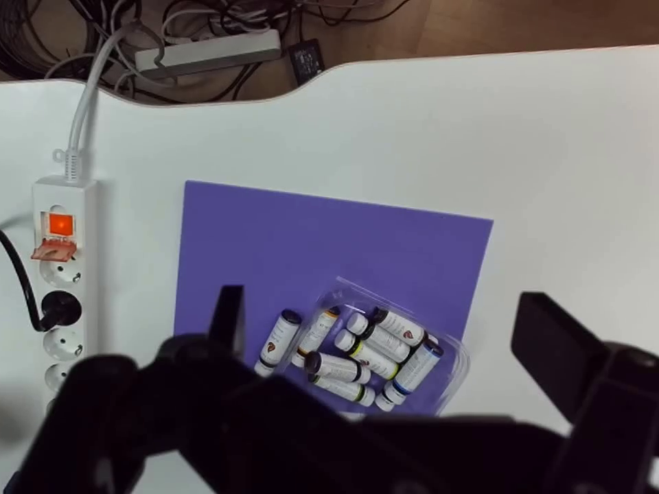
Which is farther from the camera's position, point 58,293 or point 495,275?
point 495,275

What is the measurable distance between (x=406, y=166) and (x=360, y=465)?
0.467 meters

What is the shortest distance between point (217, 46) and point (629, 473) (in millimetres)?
1350

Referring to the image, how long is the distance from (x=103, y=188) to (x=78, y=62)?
1007 mm

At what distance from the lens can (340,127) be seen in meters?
0.499

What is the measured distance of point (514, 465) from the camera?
88 mm

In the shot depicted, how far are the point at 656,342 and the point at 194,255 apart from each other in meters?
0.548

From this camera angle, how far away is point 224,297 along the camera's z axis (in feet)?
0.476

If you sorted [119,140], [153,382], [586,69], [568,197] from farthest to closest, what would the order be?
[568,197], [586,69], [119,140], [153,382]

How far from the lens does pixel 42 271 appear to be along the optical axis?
0.472m

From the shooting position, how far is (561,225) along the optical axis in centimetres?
56.3

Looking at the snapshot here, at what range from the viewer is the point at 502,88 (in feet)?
1.663

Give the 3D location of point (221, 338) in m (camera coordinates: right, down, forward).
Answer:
(-0.027, 0.023, 0.123)

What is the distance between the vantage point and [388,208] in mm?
531

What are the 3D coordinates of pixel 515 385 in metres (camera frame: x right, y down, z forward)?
(0.222, 0.166, 0.625)

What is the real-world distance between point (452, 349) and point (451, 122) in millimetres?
253

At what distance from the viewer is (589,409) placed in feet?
0.310

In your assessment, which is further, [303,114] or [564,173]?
[564,173]

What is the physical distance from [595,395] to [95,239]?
49.0 cm

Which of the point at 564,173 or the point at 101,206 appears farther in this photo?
the point at 564,173

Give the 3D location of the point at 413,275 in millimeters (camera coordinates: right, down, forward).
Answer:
(91, 31, 560)

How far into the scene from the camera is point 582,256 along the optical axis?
57.9 cm

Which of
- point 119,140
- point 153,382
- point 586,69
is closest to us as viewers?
point 153,382
